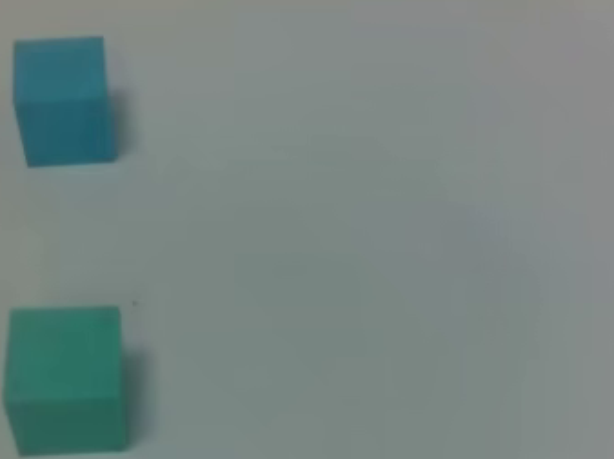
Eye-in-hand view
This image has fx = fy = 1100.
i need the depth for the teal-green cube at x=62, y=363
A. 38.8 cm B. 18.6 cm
A. 38.8 cm
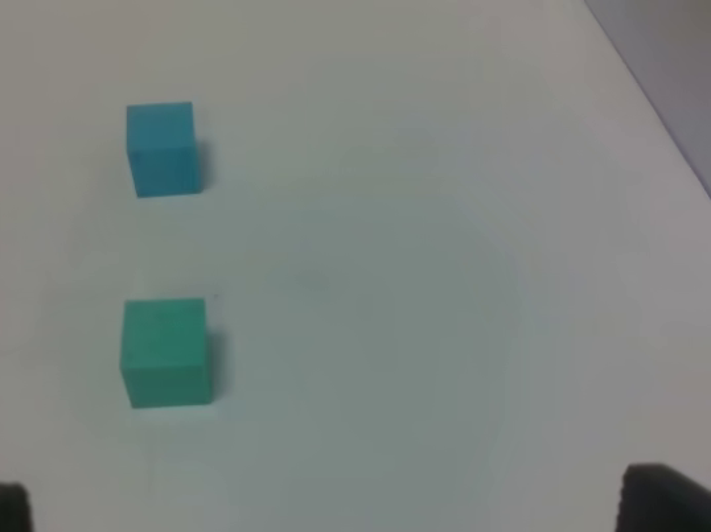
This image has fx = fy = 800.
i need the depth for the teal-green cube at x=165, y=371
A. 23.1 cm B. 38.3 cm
B. 38.3 cm
